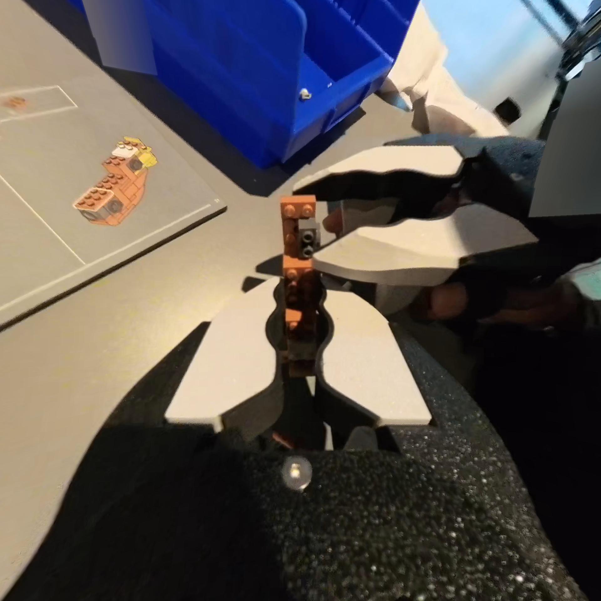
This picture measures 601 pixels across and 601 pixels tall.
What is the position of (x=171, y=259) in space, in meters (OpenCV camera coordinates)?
(-0.081, -0.026, 0.158)

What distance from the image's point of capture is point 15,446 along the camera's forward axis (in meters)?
0.106

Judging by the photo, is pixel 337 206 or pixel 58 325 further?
pixel 337 206

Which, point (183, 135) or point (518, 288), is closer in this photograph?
point (518, 288)

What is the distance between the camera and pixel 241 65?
0.497 ft

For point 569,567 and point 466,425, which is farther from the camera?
point 569,567

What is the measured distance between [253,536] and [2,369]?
0.471ft

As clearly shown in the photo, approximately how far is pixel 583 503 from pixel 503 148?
0.194 metres

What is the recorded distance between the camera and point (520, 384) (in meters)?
0.192

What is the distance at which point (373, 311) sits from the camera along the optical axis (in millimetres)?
100

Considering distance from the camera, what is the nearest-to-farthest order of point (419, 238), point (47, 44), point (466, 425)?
1. point (466, 425)
2. point (419, 238)
3. point (47, 44)

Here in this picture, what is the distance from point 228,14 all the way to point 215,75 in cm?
3.8

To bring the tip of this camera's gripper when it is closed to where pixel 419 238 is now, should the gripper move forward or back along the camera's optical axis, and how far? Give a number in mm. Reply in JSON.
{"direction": "back", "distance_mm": 42}

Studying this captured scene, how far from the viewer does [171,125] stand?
19.1 cm

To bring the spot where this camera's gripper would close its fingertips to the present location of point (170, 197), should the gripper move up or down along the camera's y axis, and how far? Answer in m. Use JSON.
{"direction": "up", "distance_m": 0.058}

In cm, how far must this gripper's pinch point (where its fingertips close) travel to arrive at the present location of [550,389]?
19.1

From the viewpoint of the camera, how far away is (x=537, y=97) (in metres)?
0.791

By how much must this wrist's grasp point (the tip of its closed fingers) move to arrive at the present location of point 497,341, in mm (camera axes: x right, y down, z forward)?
(179, 48, 85)

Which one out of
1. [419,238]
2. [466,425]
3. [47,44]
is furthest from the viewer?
[47,44]

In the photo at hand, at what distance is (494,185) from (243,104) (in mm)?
161

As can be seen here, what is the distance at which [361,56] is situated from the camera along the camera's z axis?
0.876 feet

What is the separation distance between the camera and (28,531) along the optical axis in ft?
0.326

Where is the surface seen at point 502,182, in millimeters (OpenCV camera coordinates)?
(99, -58, 124)

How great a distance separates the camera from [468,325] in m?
0.234

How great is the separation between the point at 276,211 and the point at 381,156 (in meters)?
0.096

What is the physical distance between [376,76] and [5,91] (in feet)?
0.906

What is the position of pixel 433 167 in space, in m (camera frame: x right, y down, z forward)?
(0.067, -0.067, 0.127)
